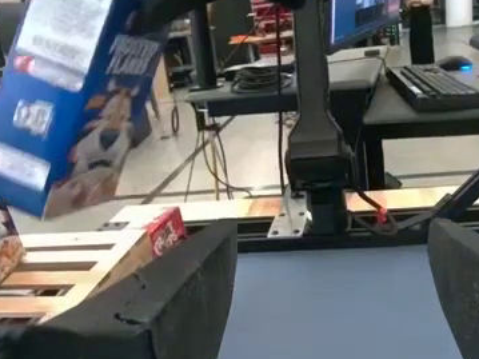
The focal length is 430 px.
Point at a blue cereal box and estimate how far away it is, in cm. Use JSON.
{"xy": [79, 71], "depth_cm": 20.0}
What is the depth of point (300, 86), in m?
0.536
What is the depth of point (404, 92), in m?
1.188
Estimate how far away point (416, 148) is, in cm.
309.9
